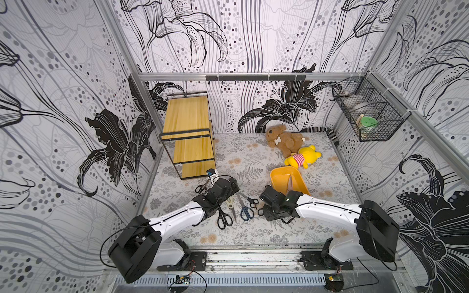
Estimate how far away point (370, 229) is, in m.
0.421
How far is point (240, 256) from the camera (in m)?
0.770
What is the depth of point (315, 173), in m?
1.035
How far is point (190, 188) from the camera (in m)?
0.984
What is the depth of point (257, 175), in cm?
102.8
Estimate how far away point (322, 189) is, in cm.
97.0
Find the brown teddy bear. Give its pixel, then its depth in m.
(288, 143), 1.034 m
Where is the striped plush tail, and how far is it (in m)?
(309, 129), 1.238 m
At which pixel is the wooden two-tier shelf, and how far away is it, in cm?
(189, 142), 95.7 cm
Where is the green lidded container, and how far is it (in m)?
(366, 123), 0.798 m
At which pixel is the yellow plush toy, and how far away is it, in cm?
(304, 156), 102.5 cm
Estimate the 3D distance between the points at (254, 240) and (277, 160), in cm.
47.9
